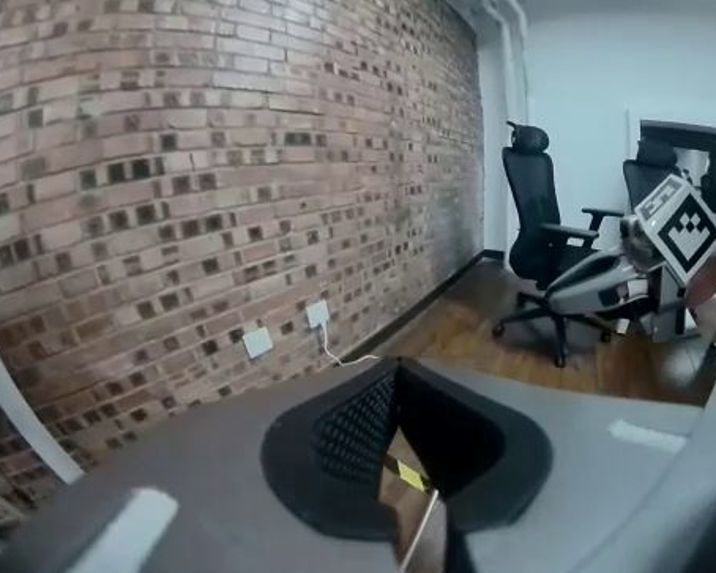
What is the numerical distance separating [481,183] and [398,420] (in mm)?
2380

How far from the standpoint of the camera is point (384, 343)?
1344 millimetres

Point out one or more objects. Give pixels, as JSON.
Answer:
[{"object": "handle", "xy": [418, 534]}]

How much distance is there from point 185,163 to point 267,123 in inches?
11.12

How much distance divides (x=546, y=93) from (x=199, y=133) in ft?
7.666

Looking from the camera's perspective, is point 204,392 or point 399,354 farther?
point 399,354

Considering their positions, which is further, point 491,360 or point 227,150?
point 491,360

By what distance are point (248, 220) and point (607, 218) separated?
2494mm

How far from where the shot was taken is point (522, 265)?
1018 mm

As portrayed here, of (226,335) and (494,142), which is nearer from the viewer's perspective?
(226,335)

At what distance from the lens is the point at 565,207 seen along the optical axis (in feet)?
4.800

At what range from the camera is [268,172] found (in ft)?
2.311

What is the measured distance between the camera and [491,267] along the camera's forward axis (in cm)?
204.4

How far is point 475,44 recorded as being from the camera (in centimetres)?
135.6

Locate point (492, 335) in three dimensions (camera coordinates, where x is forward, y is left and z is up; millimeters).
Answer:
(1233, -751, -303)

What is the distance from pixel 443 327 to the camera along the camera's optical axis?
1389 millimetres

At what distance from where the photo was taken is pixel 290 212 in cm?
79.9

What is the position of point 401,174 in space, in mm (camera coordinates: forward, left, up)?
(1132, -217, 582)
